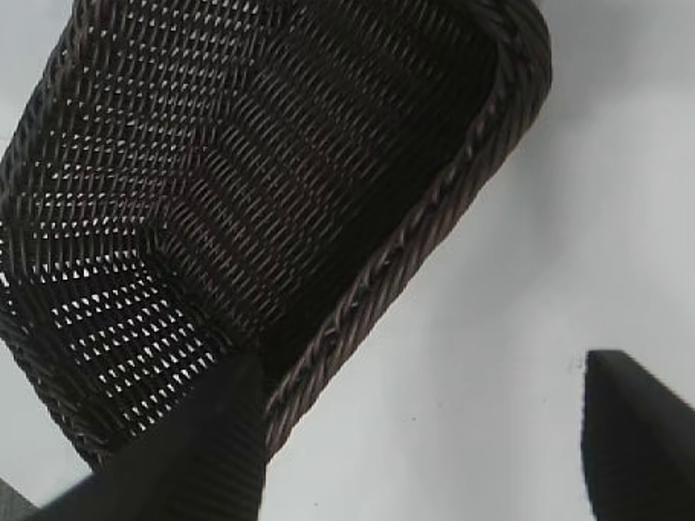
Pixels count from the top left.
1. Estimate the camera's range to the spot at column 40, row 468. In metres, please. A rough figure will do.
0.52 m
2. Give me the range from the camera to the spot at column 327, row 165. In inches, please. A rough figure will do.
15 in
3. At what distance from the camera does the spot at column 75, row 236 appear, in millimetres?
401 mm
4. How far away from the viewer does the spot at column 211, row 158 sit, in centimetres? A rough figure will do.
41 cm
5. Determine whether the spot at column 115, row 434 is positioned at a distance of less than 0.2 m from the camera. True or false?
false
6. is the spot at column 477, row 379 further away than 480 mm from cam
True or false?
false
